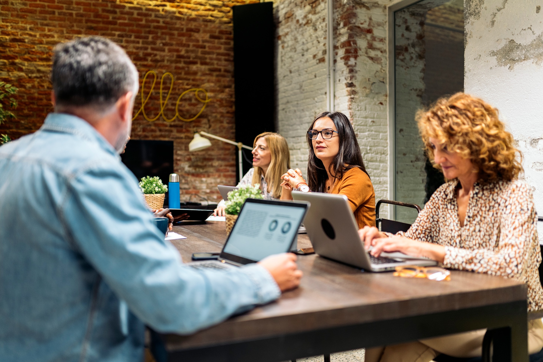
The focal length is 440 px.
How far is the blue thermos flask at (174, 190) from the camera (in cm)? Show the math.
Opposite edges: (174, 173), (174, 208)
Physical span ≈ 22.8 cm
Span in the image = 208 − 173 = 35 px
Distance = focal length × physical span / span in the image = 440 × 22.8 / 35 = 286.6 cm
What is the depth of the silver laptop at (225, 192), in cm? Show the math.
Opposite edges: (218, 188), (238, 188)
Physical span ≈ 12.8 cm
Span in the image = 238 − 218 = 20 px
Distance = focal length × physical span / span in the image = 440 × 12.8 / 20 = 281.6 cm
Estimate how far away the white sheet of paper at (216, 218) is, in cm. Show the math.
Opposite edges: (206, 219), (225, 219)
Physical span ≈ 12.1 cm
Span in the image = 225 − 206 = 19 px
Distance = focal length × physical span / span in the image = 440 × 12.1 / 19 = 280.2 cm
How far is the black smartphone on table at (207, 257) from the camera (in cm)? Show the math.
Opposite edges: (191, 256), (219, 255)
Physical span ≈ 9.1 cm
Span in the image = √((219 − 191)² + (256 − 255)²) = 28 px
Distance = focal length × physical span / span in the image = 440 × 9.1 / 28 = 143.0 cm
